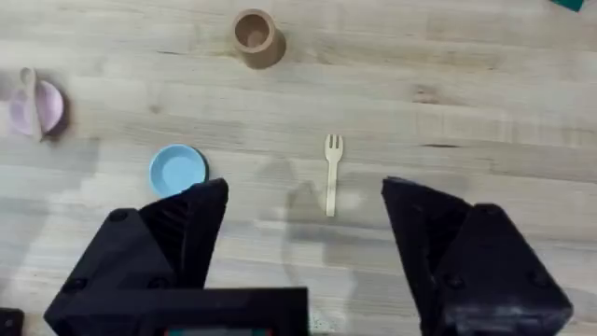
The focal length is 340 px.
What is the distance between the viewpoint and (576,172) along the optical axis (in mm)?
462

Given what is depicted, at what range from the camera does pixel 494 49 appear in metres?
0.479

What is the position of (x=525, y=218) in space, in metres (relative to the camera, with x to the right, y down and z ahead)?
(0.301, 0.075, 0.460)

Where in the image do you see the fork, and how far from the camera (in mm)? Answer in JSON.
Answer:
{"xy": [332, 172], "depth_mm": 471}

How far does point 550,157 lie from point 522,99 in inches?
3.44

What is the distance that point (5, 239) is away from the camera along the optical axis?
48.0cm

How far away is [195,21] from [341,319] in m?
0.467

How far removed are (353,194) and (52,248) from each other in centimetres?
42.6

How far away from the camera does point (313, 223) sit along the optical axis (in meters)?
0.468

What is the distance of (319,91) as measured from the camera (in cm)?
48.3

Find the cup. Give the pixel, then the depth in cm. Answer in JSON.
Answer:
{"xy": [256, 35], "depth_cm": 46.7}

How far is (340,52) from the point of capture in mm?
486

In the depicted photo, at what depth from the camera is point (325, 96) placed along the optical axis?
0.482 meters

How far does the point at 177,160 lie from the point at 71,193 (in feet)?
0.525

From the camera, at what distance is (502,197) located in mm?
463

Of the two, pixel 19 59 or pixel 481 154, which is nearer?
pixel 481 154

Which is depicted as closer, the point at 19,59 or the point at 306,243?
the point at 306,243

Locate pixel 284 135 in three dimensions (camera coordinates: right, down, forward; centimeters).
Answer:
(-2.6, -3.8, 47.9)
